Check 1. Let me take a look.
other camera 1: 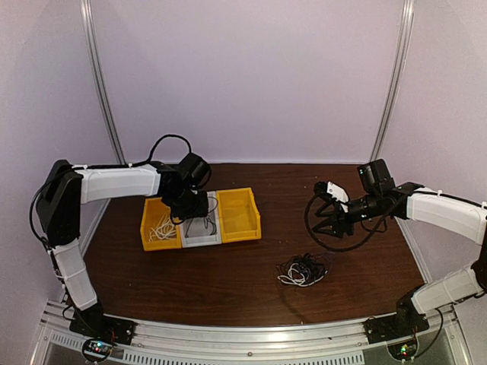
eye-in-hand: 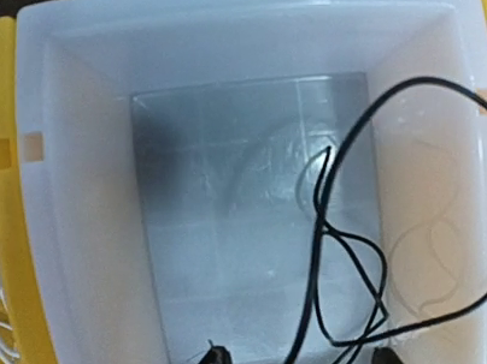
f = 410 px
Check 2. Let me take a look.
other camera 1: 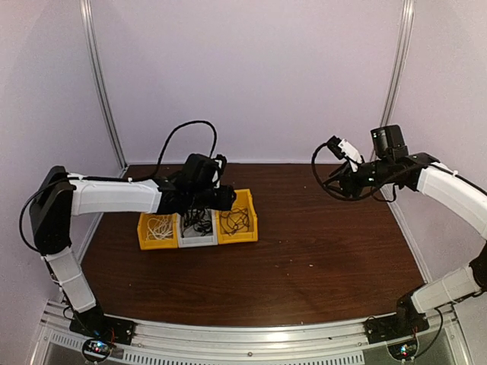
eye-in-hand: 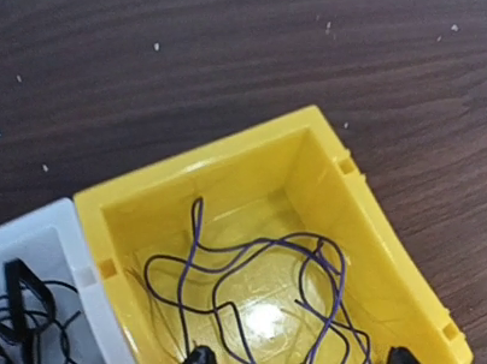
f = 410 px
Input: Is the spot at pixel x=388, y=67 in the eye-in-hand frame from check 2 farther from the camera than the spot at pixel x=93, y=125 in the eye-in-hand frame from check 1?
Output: Yes.
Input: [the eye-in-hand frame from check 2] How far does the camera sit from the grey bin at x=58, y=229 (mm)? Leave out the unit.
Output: 156
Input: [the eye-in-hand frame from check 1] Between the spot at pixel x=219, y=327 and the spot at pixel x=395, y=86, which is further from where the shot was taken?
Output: spot at pixel x=219, y=327
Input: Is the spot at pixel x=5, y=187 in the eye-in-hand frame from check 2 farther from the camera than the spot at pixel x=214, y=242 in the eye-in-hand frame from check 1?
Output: Yes.
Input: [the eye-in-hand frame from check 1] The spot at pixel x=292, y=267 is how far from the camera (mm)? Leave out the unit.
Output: 165
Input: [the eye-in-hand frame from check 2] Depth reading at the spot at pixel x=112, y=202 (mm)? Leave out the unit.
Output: 163
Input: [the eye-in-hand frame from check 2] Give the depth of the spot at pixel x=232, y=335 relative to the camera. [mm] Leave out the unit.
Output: 215
